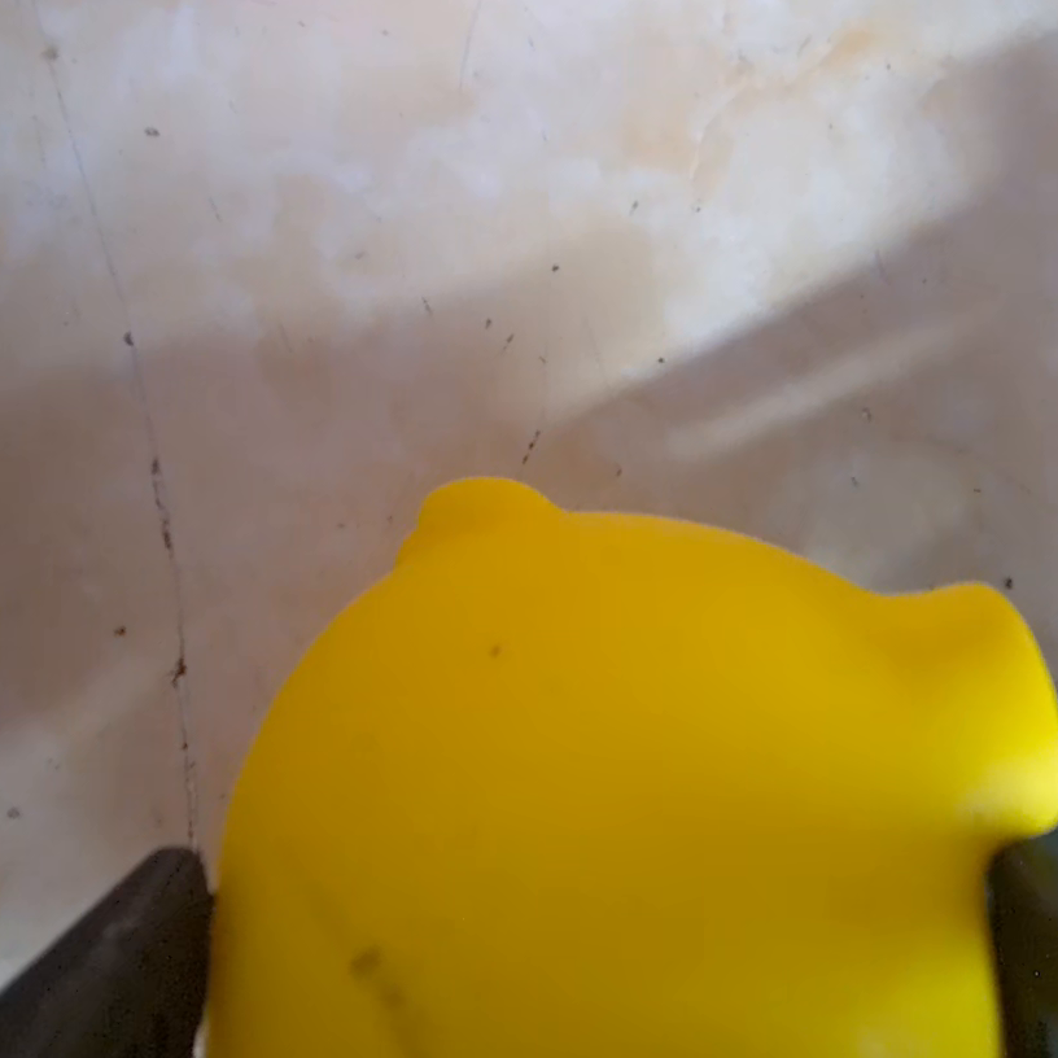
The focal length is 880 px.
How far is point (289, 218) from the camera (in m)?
0.162
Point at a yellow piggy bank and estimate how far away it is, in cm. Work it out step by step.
Pixel: (635, 790)
Opposite edges: (227, 826), (982, 871)
Size in the image = √((982 - 227)² + (871 - 826)²) = 756 px
Physical size ≈ 7.0 cm
Depth = focal length · physical size / size in the image = 880 · 7.0 / 756 = 8.1 cm
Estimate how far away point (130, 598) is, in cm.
14.9
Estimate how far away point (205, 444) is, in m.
0.155
